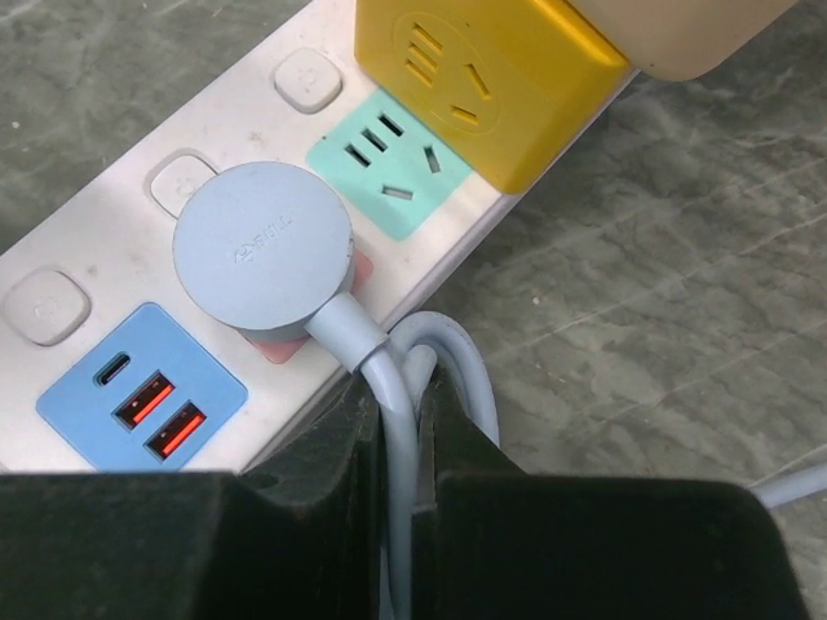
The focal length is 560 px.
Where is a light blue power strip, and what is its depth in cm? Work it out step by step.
Pixel: (147, 358)
Opposite edges: (85, 457), (199, 343)
Apparent size = sqrt((199 - 85)**2 + (457 - 343)**2) = 161 px
Physical size ~ 3.4 cm
Distance from the camera = focal length * physical size / apparent size = 560 * 3.4 / 161 = 11.8 cm
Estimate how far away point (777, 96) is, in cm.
21.0
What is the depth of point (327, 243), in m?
0.115
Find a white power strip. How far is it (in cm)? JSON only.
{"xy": [7, 336], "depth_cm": 12.5}
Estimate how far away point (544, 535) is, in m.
0.031
